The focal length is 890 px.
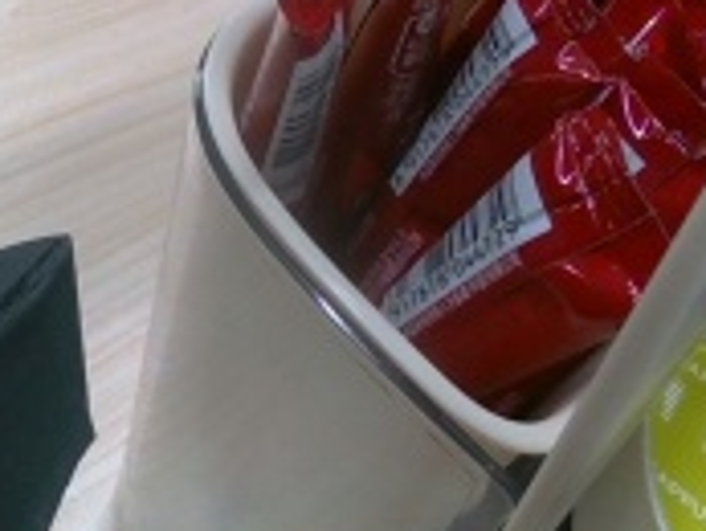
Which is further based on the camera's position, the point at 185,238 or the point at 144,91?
the point at 144,91

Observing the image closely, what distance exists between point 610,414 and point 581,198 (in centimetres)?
4.4

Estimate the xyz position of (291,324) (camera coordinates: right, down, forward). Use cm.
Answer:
(-0.8, 0.7, 10.8)

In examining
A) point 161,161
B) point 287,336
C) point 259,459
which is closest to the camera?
point 287,336

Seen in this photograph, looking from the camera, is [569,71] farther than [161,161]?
No

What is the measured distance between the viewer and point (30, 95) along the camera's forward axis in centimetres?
28.5

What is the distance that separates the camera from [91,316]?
0.244m

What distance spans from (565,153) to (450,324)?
2.7cm

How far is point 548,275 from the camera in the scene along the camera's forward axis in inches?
4.18

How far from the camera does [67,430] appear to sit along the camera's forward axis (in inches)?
3.71

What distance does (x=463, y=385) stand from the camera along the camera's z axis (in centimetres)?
11.9

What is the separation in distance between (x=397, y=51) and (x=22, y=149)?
18.0 cm

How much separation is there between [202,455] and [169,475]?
0.021 meters

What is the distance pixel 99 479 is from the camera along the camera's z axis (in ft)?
0.713

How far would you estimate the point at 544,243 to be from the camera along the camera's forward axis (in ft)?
0.350

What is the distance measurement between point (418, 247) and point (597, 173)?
4.0cm

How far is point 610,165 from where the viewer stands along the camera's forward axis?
0.348 feet

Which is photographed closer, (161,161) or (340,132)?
(340,132)

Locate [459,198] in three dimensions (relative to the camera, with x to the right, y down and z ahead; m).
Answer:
(0.016, -0.010, 0.134)

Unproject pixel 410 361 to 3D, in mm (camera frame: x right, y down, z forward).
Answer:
(6, 10, 98)

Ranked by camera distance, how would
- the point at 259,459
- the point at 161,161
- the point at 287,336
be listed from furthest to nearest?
the point at 161,161 → the point at 259,459 → the point at 287,336

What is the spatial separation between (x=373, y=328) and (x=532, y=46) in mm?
48

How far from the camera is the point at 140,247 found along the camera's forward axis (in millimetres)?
263
